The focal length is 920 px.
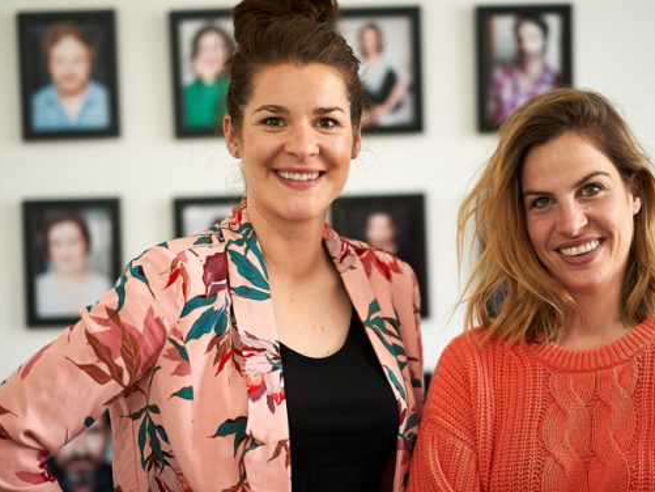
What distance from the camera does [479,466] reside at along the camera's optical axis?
1.66 meters

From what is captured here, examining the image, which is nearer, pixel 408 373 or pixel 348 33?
pixel 408 373

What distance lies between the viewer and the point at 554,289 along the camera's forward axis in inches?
69.5

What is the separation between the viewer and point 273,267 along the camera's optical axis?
1.89 metres

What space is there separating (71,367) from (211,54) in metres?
1.53

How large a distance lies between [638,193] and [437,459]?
0.65m

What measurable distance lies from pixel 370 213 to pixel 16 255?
1.14 metres

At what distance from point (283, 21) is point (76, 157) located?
1.34 m

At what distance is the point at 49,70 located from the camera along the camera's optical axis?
2924 millimetres

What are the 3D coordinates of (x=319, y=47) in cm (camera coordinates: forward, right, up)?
(178, -2, 39)

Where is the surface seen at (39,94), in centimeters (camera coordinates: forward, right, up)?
(293, -91, 48)

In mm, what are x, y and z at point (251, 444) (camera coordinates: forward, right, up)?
(1667, -137, -359)

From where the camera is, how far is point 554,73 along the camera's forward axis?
296cm

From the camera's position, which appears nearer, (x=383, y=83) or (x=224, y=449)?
(x=224, y=449)

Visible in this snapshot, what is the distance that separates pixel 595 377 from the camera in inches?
65.6

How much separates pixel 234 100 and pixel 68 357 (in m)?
0.61

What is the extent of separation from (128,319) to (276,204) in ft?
1.19

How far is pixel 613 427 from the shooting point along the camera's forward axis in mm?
1602

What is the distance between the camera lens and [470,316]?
73.7 inches

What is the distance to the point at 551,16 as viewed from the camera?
116 inches

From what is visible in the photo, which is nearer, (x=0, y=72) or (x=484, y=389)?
(x=484, y=389)
